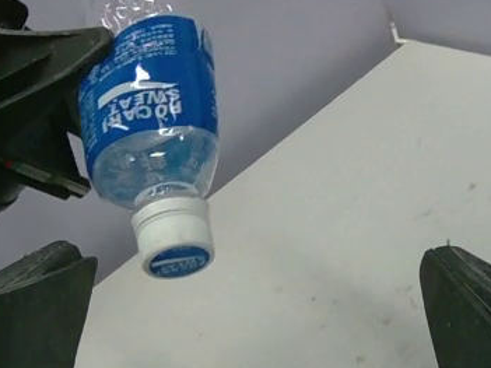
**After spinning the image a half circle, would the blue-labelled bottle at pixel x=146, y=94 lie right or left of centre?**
right

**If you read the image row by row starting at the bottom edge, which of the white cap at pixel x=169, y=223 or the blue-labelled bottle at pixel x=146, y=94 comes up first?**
the white cap

